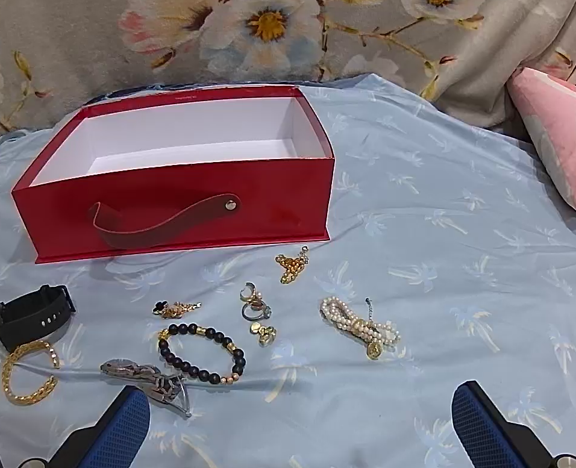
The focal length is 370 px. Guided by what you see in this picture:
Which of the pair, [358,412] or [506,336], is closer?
[358,412]

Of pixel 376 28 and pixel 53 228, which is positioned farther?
pixel 376 28

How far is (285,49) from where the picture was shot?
24.88 inches

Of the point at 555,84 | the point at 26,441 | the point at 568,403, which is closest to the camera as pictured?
the point at 26,441

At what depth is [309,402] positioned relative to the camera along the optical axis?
240 mm

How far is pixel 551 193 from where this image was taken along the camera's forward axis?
0.52 metres

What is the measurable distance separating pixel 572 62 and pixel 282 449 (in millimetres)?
882

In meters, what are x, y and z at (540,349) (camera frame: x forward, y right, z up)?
(0.277, 0.234, -0.099)

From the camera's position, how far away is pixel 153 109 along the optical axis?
51.2 centimetres

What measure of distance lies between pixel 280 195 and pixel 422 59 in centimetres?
49.8

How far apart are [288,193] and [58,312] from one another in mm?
234

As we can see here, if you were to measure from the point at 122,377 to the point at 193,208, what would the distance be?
0.16m

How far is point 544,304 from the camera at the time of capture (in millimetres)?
322

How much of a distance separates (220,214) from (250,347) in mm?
135

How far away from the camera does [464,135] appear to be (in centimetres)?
60.7

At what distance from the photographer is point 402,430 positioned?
22.1 cm

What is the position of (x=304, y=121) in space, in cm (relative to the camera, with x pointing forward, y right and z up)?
(47.9, 2.1, 14.9)

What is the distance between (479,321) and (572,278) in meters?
0.18

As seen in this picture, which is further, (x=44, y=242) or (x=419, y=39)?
(x=419, y=39)

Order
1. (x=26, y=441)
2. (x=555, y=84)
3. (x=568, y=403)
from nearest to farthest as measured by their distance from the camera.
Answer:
(x=26, y=441)
(x=568, y=403)
(x=555, y=84)

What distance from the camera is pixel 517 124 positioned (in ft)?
2.25

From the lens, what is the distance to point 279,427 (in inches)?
8.84

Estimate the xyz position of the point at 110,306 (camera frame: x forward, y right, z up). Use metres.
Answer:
(0.305, -0.160, -0.060)
